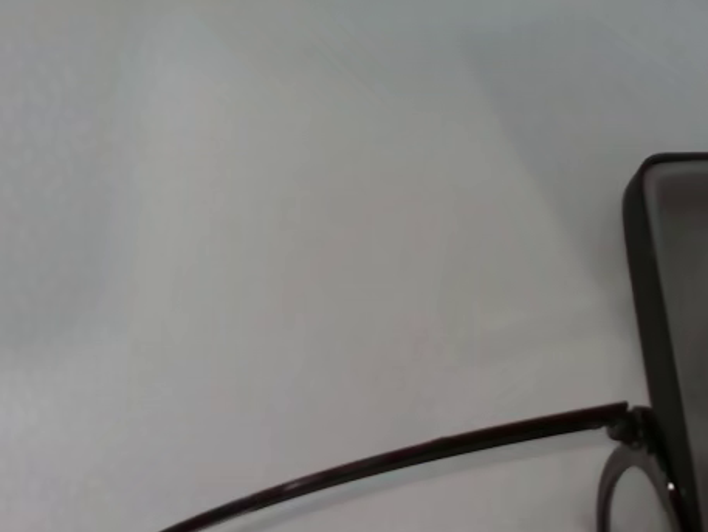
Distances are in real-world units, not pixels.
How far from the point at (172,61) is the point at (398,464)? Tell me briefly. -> Around 0.118 m, point to point.
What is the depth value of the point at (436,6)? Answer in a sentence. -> The point at (436,6) sits about 0.255 m away.
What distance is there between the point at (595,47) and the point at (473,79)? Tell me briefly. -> About 0.036 m apart.
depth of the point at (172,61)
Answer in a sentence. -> That's 0.248 m.
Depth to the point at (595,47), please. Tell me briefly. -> Roughly 0.253 m from the viewpoint.
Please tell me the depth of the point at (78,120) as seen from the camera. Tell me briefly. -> Approximately 0.242 m.
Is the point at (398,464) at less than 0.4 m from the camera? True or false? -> true
